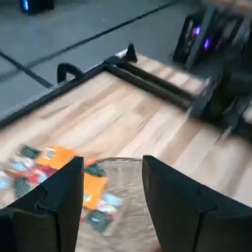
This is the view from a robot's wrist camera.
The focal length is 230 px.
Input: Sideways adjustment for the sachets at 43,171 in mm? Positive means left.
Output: 114
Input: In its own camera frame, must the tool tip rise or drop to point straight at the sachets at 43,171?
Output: down
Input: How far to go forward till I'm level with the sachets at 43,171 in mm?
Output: 311
